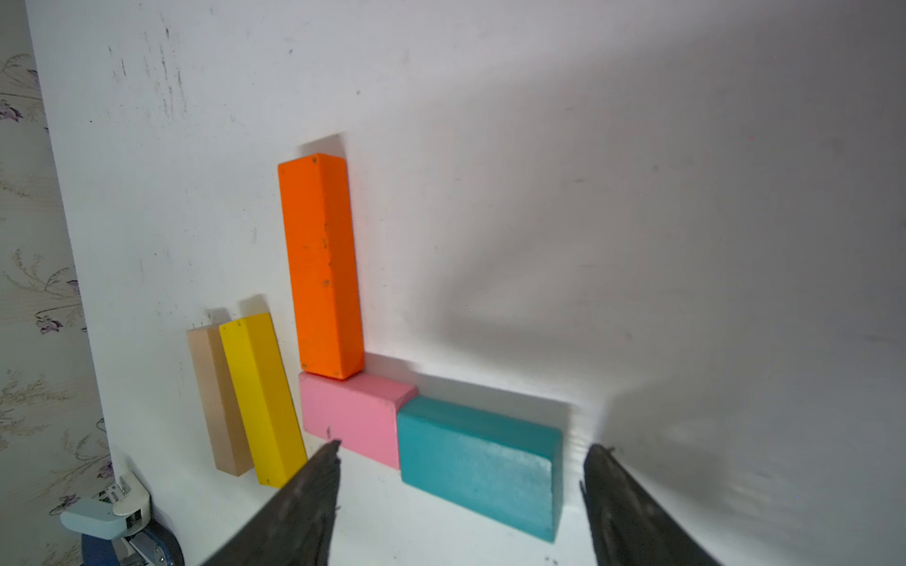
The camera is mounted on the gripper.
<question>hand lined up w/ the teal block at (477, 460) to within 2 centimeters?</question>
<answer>Yes.</answer>
